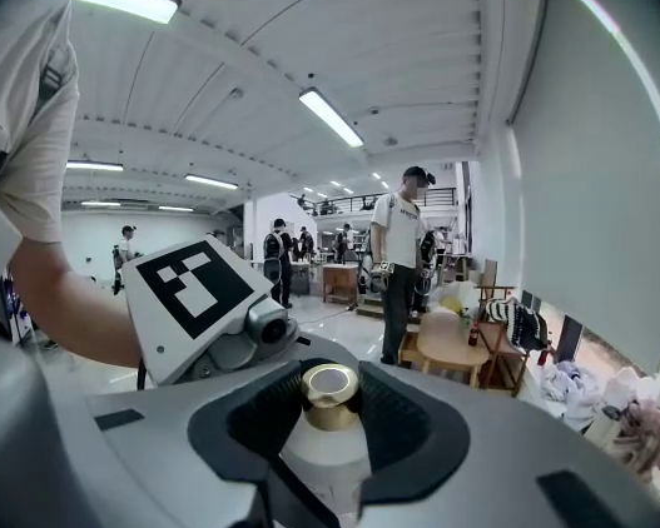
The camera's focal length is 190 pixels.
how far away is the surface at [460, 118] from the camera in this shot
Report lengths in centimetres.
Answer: 185.0 centimetres.
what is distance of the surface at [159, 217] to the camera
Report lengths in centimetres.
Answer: 474.6 centimetres.
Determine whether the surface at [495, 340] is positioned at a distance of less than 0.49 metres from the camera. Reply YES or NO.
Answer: NO.
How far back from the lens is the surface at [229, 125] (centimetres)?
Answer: 217.1 centimetres.
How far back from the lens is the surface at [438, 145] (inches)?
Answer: 102.5 inches.
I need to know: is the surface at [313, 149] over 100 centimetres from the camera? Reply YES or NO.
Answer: YES.
